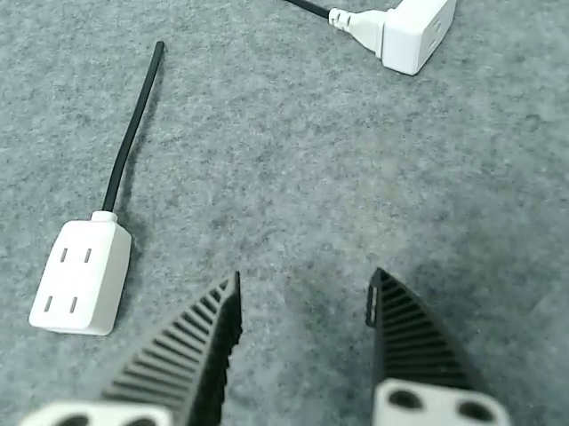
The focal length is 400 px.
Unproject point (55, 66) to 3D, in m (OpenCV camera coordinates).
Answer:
(-0.128, -0.085, 0.235)

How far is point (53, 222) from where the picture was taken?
0.19 meters

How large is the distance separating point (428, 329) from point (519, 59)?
0.513 ft

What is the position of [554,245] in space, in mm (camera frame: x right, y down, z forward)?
(103, 12, 148)

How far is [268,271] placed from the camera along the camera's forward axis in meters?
0.17

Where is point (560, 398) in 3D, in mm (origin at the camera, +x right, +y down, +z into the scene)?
(95, 62, 132)

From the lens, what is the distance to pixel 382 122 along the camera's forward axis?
185 millimetres

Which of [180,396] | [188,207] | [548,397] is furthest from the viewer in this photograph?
[188,207]

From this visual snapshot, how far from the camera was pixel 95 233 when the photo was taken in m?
0.17

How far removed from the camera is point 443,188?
16.8 centimetres

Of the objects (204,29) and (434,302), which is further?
(204,29)

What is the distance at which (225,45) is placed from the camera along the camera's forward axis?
0.22 metres

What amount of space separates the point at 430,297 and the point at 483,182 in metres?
0.05

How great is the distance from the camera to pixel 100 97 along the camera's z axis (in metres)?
0.22

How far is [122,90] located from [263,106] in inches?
3.15

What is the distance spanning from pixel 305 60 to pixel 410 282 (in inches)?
4.84

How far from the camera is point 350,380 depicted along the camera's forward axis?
14.6 cm

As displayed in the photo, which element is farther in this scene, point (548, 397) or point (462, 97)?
point (462, 97)

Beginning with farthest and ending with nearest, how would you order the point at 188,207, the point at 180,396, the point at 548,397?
the point at 188,207 > the point at 548,397 > the point at 180,396

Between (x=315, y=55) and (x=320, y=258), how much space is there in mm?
109

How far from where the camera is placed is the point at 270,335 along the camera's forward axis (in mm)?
155

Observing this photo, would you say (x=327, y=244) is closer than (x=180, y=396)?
No

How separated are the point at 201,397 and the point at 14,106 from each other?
217 mm
